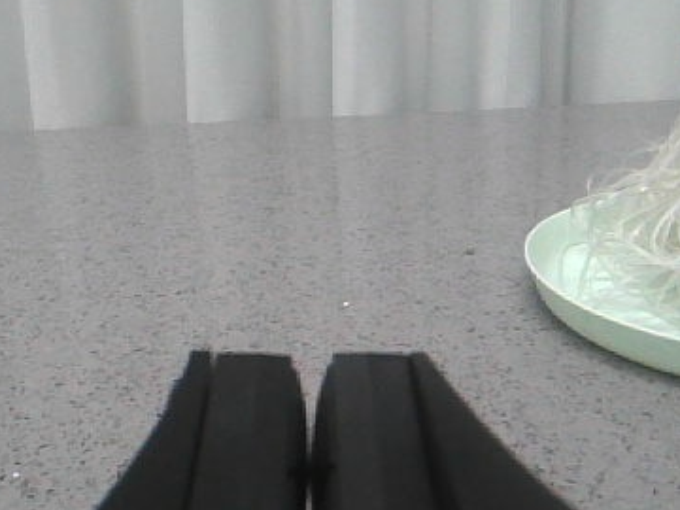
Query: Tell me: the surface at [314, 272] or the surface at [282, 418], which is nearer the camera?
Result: the surface at [282, 418]
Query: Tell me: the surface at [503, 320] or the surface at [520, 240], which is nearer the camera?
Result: the surface at [503, 320]
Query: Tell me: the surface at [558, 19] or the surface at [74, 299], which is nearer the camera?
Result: the surface at [74, 299]
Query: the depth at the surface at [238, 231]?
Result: 528 mm
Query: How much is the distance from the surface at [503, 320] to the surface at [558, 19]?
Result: 487 mm
